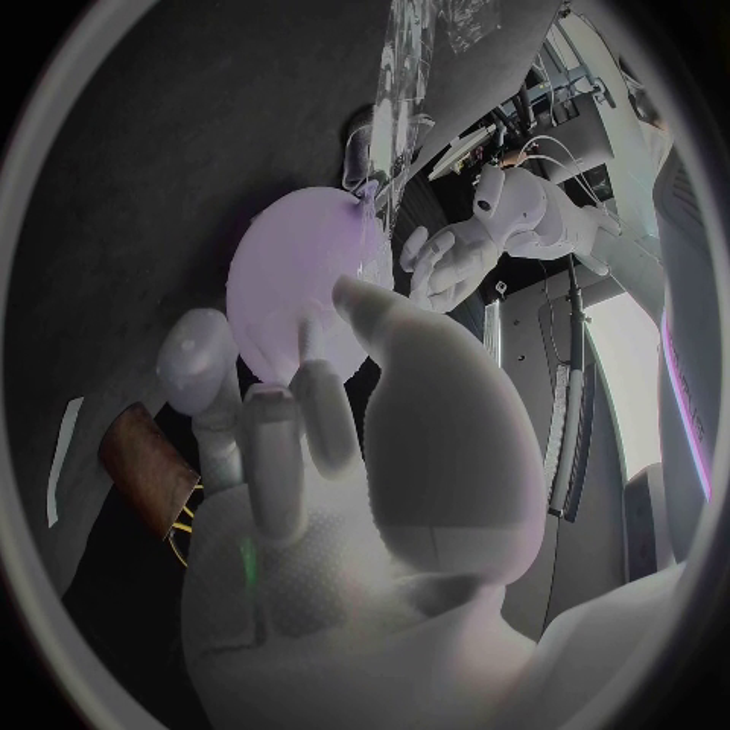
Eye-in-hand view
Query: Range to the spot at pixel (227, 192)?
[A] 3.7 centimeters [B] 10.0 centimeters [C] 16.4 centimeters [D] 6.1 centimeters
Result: B
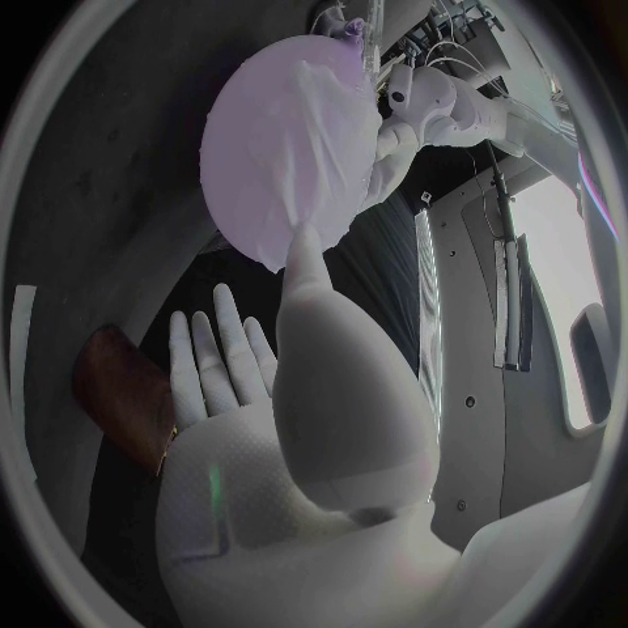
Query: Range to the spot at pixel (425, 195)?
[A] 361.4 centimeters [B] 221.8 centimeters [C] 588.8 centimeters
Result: B
